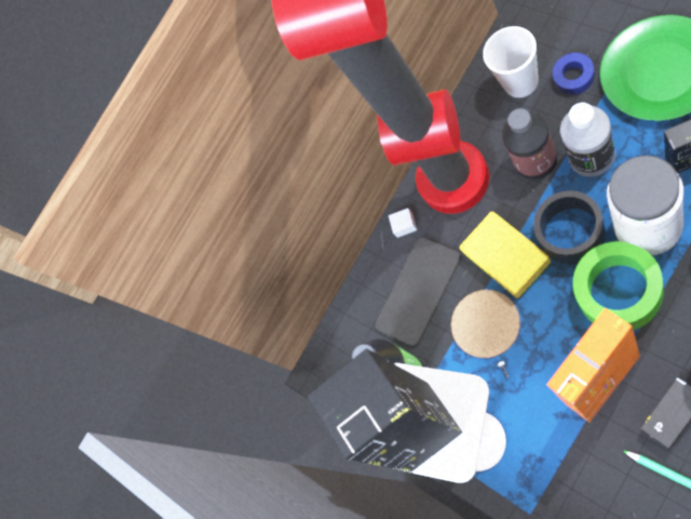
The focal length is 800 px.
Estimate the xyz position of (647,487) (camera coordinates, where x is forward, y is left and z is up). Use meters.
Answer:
(1.004, -0.382, -0.288)

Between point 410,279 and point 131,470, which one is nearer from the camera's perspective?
point 131,470

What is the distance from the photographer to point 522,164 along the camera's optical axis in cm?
114.2

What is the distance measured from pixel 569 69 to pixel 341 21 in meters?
0.575

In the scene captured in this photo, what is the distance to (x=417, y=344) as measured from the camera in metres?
1.172

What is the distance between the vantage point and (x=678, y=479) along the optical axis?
3.232 ft

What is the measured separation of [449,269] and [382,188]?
493 millimetres

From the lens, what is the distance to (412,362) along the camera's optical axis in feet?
3.631

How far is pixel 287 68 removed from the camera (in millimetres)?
1240

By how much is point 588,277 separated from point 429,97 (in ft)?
1.057

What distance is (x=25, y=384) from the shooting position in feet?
8.459

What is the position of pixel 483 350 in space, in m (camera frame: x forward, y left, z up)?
(1.132, -0.196, -0.130)

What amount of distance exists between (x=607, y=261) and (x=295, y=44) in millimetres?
541

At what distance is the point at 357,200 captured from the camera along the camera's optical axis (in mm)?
1584

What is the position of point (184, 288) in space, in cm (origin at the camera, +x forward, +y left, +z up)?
(126.6, 25.3, -4.5)

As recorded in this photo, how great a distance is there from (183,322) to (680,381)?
75.1cm

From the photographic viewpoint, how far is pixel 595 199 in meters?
1.139

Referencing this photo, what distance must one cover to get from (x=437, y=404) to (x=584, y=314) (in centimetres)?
34.8

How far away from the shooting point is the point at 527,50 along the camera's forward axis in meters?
1.194
